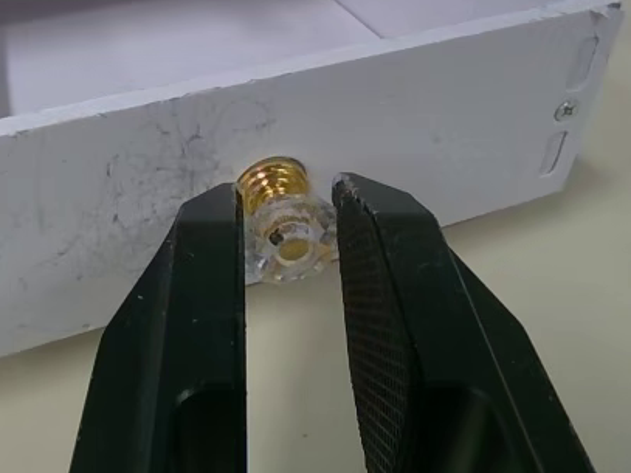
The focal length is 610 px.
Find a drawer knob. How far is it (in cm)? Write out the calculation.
Pixel: (290, 239)
Endpoints: (280, 156), (296, 278)
Size in pixels = sqrt((296 - 280)**2 + (278 - 156)**2) = 123 px
Physical size ~ 2.1 cm
Depth = focal length * physical size / size in pixels = 610 * 2.1 / 123 = 10.4 cm
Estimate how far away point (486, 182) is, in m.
0.129
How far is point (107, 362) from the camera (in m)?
0.064
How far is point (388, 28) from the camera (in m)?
0.186
